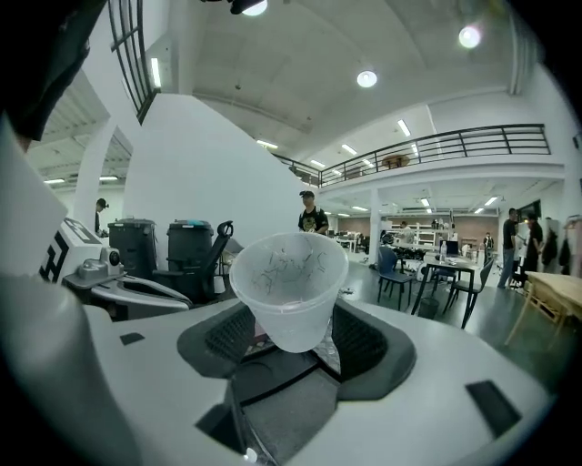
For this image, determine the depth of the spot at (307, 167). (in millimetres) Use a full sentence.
The depth of the spot at (307, 167) is 5131 millimetres.
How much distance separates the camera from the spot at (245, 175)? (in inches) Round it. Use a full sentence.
The spot at (245, 175) appears at a camera distance of 98 inches.
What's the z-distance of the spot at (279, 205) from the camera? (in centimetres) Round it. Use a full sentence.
Seen from the camera, the spot at (279, 205) lies at a depth of 299 centimetres.
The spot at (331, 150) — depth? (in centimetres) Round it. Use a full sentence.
The spot at (331, 150) sits 656 centimetres from the camera.
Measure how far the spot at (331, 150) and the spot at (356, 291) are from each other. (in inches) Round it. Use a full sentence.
The spot at (331, 150) and the spot at (356, 291) sit about 278 inches from each other.
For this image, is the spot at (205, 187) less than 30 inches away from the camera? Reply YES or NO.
NO
